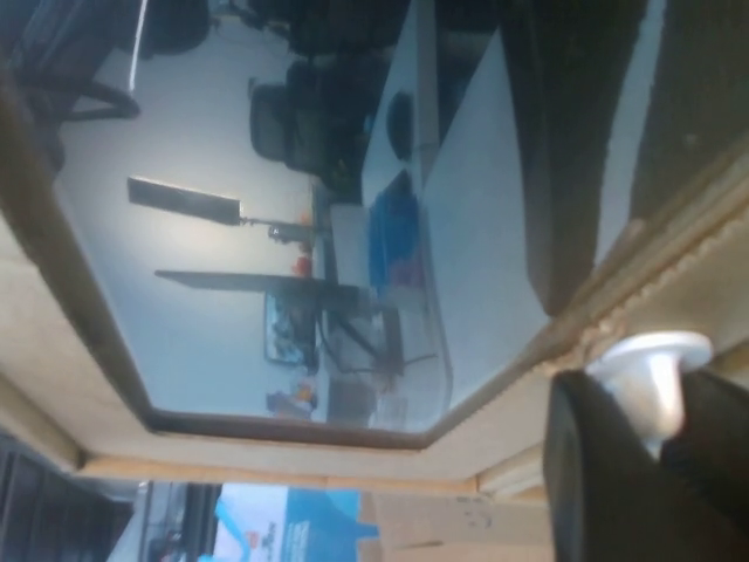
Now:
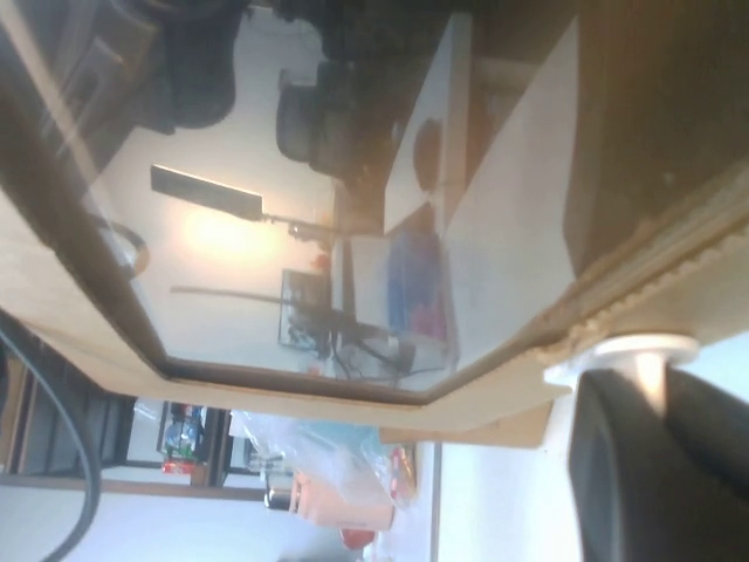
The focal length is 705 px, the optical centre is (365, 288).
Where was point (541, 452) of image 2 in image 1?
out of view
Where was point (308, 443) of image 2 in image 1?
out of view
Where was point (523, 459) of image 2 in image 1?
out of view
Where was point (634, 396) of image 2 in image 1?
moved
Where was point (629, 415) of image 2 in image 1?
on the gripper
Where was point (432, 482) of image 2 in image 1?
out of view
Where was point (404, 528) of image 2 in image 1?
out of view
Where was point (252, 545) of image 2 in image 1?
out of view
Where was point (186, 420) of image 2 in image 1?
out of view
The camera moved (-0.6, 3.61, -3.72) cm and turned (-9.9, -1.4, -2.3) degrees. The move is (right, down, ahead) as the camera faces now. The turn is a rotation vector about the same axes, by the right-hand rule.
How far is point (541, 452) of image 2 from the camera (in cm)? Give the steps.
Match in image 1: out of view, so can't triangulate
Estimated depth: about 59.8 cm
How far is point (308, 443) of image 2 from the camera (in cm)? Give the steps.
Match in image 1: out of view, so can't triangulate
Estimated depth: about 111.6 cm
